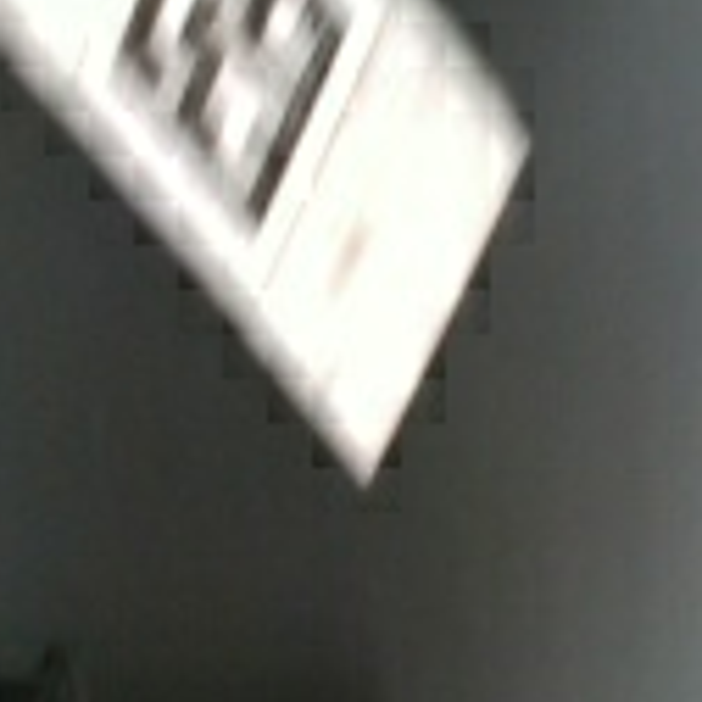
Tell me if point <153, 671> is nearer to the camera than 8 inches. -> Yep
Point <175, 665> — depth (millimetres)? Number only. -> 148
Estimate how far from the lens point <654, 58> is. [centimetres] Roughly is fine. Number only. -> 13
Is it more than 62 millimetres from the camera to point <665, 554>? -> Yep
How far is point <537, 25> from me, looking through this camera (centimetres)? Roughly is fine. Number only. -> 13
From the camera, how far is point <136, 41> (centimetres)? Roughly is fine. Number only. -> 10
